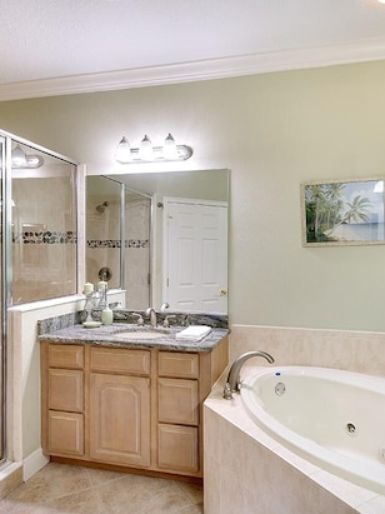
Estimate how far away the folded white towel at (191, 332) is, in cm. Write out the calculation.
Edge pixels: (176, 333), (210, 333)
Physical size ≈ 20.9 cm
Apparent size = 210 - 176 = 34 px
Focal length ≈ 440 px
Depth = focal length * physical size / apparent size = 440 * 20.9 / 34 = 270.5 cm
